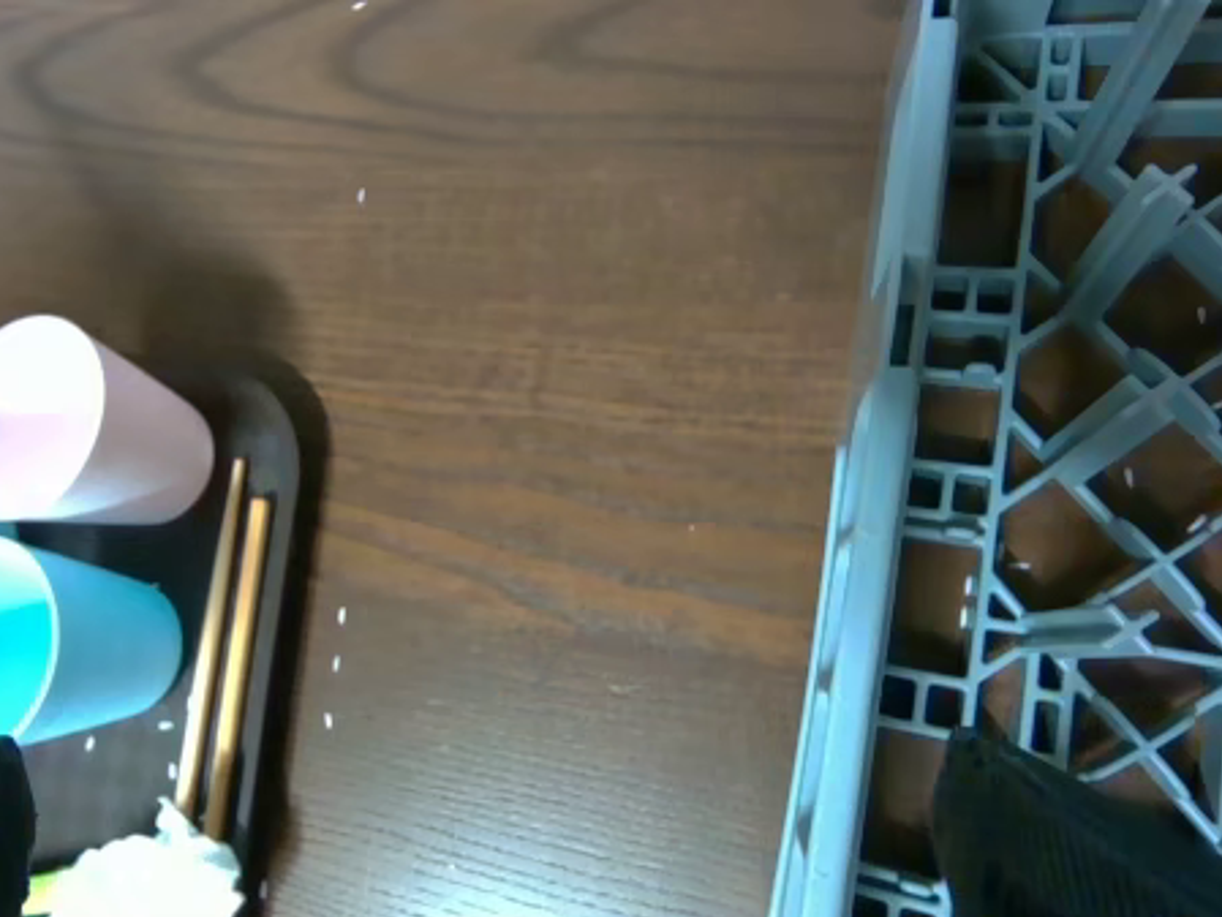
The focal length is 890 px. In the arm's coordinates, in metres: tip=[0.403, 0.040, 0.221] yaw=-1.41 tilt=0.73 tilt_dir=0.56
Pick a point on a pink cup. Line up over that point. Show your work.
Pink cup: pixel (77, 444)
Spot straight below the gripper: (708, 729)
Error right in the picture ~ -0.210 m
Error up in the picture ~ 0.099 m
Picture right, in the arm's axes = (cos(yaw), sin(yaw)) = (cos(-1.41), sin(-1.41)) = (0.160, -0.987)
Picture up, in the arm's axes = (-sin(yaw), cos(yaw)) = (0.987, 0.160)
Move = error right * picture right + error up * picture up = -0.210 * (0.160, -0.987) + 0.099 * (0.987, 0.160) = (0.064, 0.223) m
Target = tip + move = (0.403, 0.040) + (0.064, 0.223) = (0.467, 0.263) m
Length of the move = sqrt(0.064**2 + 0.223**2) = 0.232 m
Lined up already (within 0.02 m)? 0.232 >= 0.02, so no
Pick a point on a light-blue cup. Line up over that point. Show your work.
Light-blue cup: pixel (96, 640)
Spot straight below the gripper: (708, 729)
Error right in the picture ~ -0.211 m
Error up in the picture ~ 0.030 m
Picture right, in the arm's axes = (cos(yaw), sin(yaw)) = (cos(-1.41), sin(-1.41)) = (0.160, -0.987)
Picture up, in the arm's axes = (-sin(yaw), cos(yaw)) = (0.987, 0.160)
Move = error right * picture right + error up * picture up = -0.211 * (0.160, -0.987) + 0.030 * (0.987, 0.160) = (-0.004, 0.213) m
Target = tip + move = (0.403, 0.040) + (-0.004, 0.213) = (0.399, 0.253) m
Length of the move = sqrt((-0.004)**2 + 0.213**2) = 0.213 m
Lined up already (within 0.02 m)? 0.213 >= 0.02, so no
